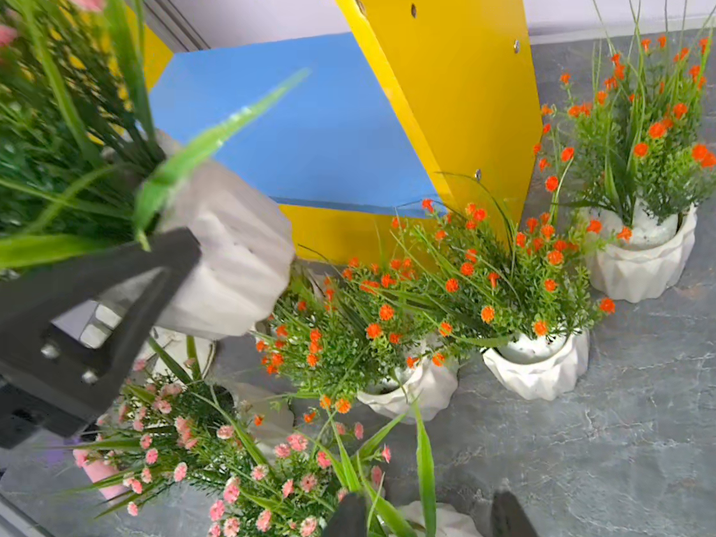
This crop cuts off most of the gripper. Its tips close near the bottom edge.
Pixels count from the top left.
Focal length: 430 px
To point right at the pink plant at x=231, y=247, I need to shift 3.9 inches to the left and 0.1 inches up.
